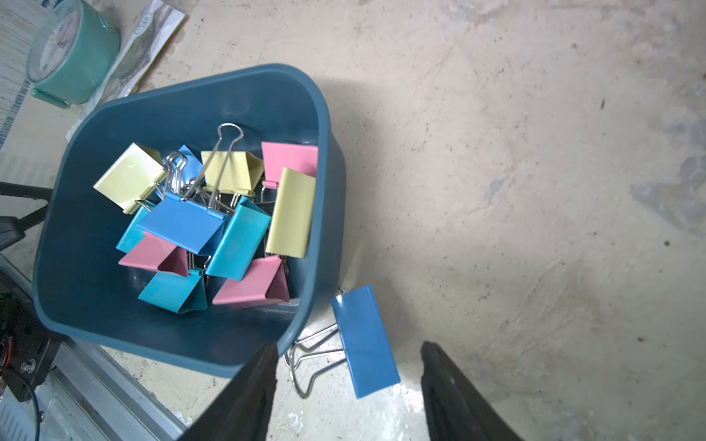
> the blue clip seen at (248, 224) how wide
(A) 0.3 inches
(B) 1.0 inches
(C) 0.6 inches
(B) 1.0 inches
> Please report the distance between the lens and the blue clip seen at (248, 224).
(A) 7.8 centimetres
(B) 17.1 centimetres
(B) 17.1 centimetres
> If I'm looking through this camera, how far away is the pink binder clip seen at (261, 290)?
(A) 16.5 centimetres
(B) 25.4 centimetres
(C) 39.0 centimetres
(A) 16.5 centimetres
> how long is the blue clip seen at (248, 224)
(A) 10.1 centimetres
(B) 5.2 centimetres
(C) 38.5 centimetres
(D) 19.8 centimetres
(B) 5.2 centimetres
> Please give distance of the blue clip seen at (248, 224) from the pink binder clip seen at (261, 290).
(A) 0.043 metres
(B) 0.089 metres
(A) 0.043 metres
